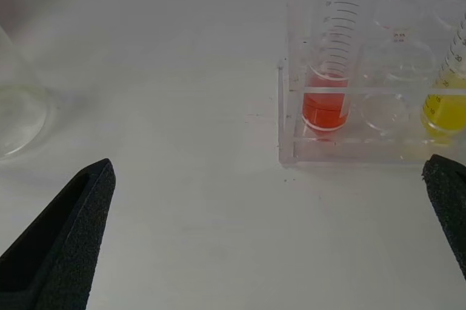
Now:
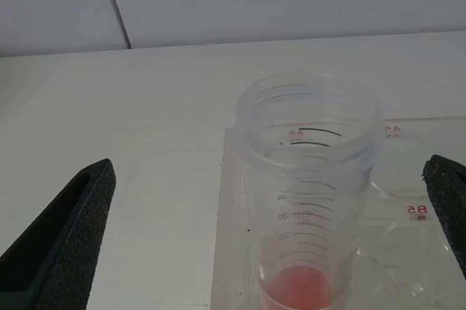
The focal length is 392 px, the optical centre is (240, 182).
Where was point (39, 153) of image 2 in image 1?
[120, 15]
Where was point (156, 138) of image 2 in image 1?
[212, 6]
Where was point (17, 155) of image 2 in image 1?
[104, 16]
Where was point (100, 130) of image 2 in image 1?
out of view
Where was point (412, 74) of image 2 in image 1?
out of view
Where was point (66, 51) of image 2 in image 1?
out of view
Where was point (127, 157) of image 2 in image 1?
[192, 20]
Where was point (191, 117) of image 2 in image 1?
out of view
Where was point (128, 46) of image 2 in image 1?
out of view
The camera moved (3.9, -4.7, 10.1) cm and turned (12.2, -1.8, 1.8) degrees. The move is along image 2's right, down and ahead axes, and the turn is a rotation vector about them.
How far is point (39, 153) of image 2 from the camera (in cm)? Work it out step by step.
Same point in image 1: (120, 15)
Lens distortion: small
With the camera's turn undone = (120, 15) rotated by (-12.2, 1.8, -1.8) degrees = (137, 111)
Parallax in x = 137 - 39 = 98 px
Pixels from centre = 137 - 240 = -103 px
Depth = (focal length * move right - pixels from centre * move ahead) / parallax = (392 * 3.9 - (-103) * 10.1) / 98 = (1528.8 - (-1040.3)) / 98 = 2569.1 / 98 = 26.2 cm
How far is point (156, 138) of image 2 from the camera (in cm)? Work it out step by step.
Same point in image 1: (212, 6)
Lens distortion: small
With the camera's turn undone = (212, 6) rotated by (-12.2, 1.8, -1.8) degrees = (222, 100)
Parallax in x = 222 - 156 = 66 px
Pixels from centre = 222 - 240 = -18 px
Depth = (focal length * move right - pixels from centre * move ahead) / parallax = (392 * 3.9 - (-18) * 10.1) / 66 = (1528.8 - (-181.8)) / 66 = 1710.6 / 66 = 25.9 cm
